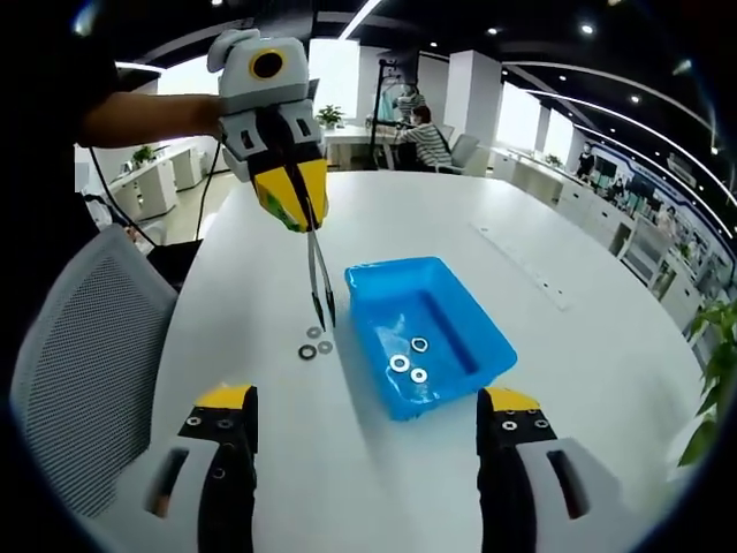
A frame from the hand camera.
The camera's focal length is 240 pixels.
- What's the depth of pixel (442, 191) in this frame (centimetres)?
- Pixel (442, 191) sits about 70.1cm away.
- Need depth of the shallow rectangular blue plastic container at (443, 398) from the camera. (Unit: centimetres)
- Estimated at 15.8cm.
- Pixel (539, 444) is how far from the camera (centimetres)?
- Looks like 7.2cm.
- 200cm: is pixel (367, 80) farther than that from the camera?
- Yep.
